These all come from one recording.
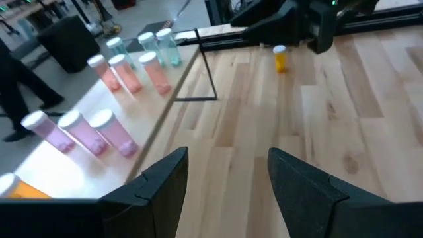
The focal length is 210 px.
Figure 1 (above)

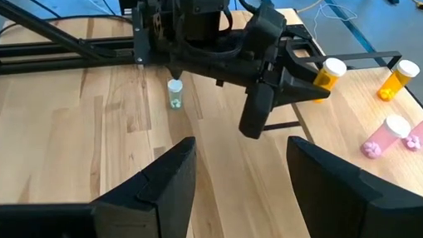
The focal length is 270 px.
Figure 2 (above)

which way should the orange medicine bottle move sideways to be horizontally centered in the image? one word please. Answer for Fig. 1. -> right
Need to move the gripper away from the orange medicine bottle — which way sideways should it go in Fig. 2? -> left
